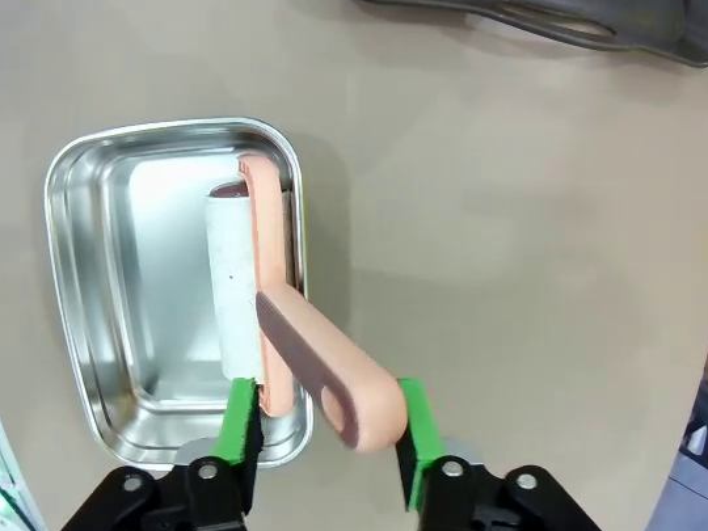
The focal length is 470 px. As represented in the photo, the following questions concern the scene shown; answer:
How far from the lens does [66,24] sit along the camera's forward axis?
0.224m

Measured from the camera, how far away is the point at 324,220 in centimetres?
27.2

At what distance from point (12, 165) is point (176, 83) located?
120 millimetres

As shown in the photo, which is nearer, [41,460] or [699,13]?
[699,13]

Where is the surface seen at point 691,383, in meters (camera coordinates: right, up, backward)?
(0.306, -0.101, -0.343)

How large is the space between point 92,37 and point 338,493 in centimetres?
34.9

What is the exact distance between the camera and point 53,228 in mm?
199

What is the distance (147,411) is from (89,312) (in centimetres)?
7.9

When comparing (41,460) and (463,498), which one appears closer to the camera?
(463,498)

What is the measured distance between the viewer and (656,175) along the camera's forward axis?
0.950ft

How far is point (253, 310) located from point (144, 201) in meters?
0.098

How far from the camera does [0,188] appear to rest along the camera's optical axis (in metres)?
0.241

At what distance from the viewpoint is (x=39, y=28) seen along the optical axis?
22.1 centimetres

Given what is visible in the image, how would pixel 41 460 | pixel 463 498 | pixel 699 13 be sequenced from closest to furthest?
pixel 463 498, pixel 699 13, pixel 41 460

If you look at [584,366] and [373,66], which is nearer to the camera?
[373,66]

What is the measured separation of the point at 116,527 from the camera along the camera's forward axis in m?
0.076

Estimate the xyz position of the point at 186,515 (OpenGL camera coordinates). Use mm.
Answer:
(-36, -54, -88)

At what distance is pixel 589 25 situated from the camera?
25.7 centimetres

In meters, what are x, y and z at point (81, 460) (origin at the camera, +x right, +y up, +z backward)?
(-0.202, -0.143, -0.291)

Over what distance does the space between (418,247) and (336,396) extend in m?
0.156

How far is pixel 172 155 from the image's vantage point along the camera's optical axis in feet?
0.823

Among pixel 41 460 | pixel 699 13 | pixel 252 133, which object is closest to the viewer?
pixel 252 133

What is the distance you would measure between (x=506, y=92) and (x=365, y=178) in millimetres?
103
